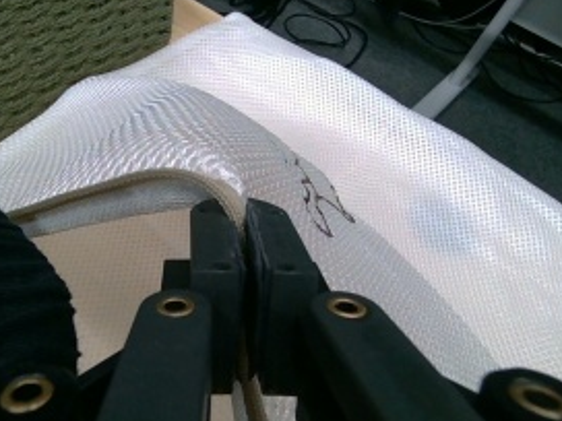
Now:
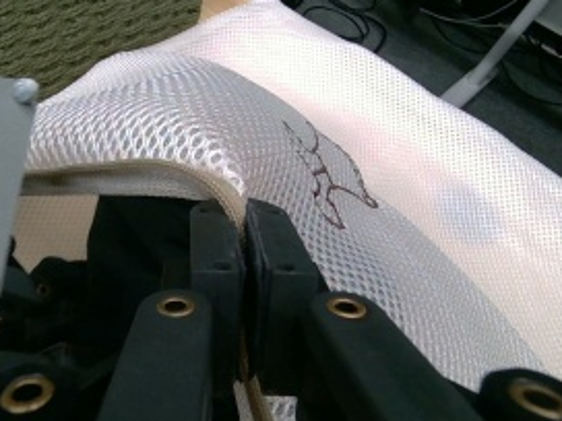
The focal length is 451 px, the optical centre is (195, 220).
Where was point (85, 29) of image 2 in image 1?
[53, 57]
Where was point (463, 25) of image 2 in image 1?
[443, 27]
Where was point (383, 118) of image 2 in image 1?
[355, 132]
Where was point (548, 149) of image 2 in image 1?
[531, 146]
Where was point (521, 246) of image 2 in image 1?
[495, 255]
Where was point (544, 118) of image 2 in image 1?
[526, 116]
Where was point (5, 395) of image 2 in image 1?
on the gripper
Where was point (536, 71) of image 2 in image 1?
[516, 69]
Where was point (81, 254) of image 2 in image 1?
hidden
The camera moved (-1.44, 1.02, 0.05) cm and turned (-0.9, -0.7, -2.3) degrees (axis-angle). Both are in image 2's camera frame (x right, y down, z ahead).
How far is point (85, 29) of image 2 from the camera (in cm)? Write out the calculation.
In image 1: (53, 57)
Lens distortion: small
With the camera's turn undone = (53, 57) rotated by (0.9, 0.7, 2.3) degrees = (65, 44)
Parallax in x = 65 - 85 = -20 px
Pixels from centre = 65 - 195 = -130 px
Depth = (focal length * move right - pixels from centre * move ahead) / parallax = (451 * (-1.44) - (-130) * 0.05) / (-20) = (-649.44 - (-6.5)) / (-20) = -642.94 / (-20) = 32.1 cm
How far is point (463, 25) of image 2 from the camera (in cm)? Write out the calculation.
In image 1: (443, 27)
Lens distortion: small
With the camera's turn undone = (443, 27) rotated by (0.9, 0.7, 2.3) degrees = (460, 28)
Parallax in x = 460 - 463 = -3 px, too small to triangulate
Estimated depth ≈ 156.5 cm
